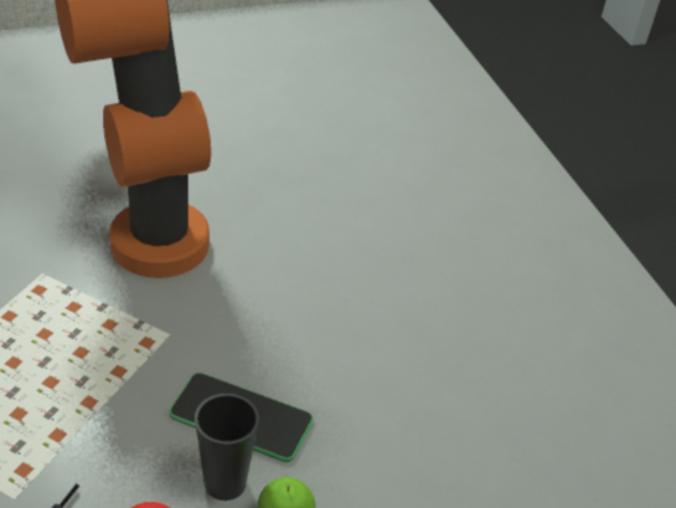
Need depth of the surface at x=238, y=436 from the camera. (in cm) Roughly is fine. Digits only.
111
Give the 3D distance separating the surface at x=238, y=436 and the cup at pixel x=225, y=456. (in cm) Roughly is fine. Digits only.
6
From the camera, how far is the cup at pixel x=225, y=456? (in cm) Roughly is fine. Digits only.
105
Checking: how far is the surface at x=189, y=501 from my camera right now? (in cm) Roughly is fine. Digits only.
111
